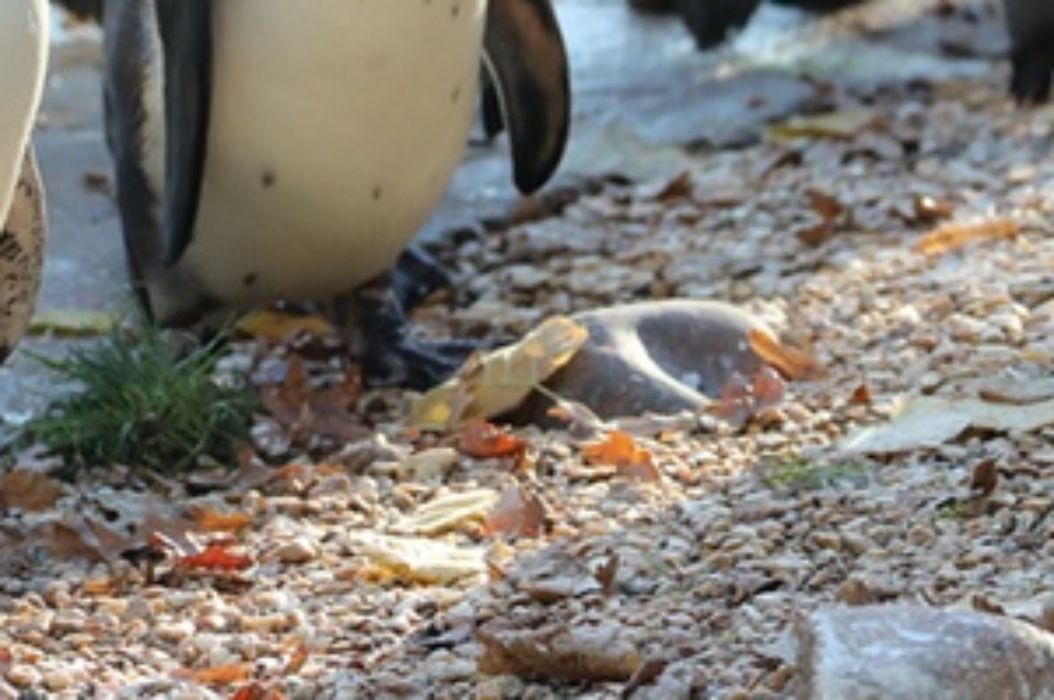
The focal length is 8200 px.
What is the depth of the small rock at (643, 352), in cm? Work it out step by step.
Edge pixels: (545, 381), (765, 366)
Real size ≈ 28.8 cm
Size in the image = sqrt((765 - 545)^2 + (381 - 366)^2) = 221 px
Depth = focal length * real size / size in the image = 8200 * 28.8 / 221 = 1068.6 cm
